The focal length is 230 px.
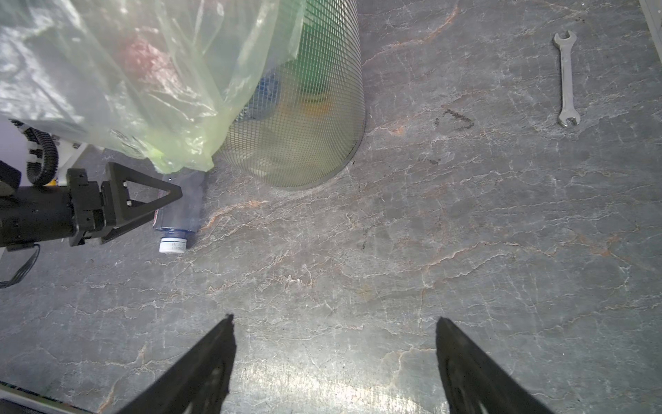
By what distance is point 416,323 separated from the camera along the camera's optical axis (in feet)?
0.882

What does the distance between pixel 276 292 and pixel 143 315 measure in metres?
0.225

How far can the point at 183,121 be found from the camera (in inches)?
4.49

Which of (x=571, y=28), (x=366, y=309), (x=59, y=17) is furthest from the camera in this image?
(x=571, y=28)

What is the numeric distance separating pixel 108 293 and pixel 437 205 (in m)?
0.535

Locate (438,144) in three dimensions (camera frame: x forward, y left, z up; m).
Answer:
(0.319, -0.142, 0.070)

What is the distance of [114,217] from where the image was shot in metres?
0.239

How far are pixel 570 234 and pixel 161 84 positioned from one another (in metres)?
0.381

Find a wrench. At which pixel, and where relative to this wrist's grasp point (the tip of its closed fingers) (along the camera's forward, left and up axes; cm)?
(565, 78), offset (20.6, -30.1, 19.7)

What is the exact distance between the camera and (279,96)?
18.0cm

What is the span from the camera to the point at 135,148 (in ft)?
0.398

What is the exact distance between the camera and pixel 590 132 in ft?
0.917

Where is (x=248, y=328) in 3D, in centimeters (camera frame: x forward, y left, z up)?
(31.3, 11.7, -16.4)

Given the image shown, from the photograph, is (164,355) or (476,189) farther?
(164,355)

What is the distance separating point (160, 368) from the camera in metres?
0.329

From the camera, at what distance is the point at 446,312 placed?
10.43 inches

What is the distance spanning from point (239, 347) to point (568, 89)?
53.0 cm

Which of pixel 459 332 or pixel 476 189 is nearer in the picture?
pixel 459 332
